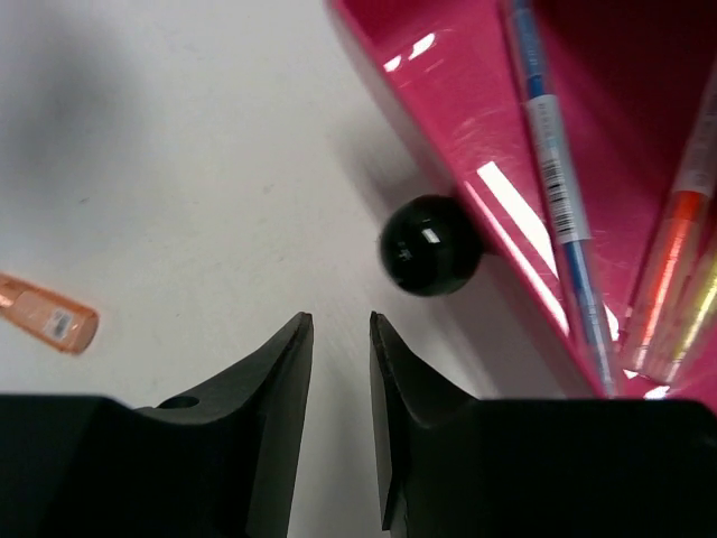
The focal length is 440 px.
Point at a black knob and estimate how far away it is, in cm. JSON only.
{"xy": [429, 244], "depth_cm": 12.0}
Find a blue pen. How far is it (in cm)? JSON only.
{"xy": [555, 168], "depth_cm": 13.6}
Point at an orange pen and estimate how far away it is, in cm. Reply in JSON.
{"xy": [672, 258], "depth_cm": 12.4}
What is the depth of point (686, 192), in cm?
12.6
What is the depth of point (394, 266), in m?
0.13
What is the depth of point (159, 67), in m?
0.28
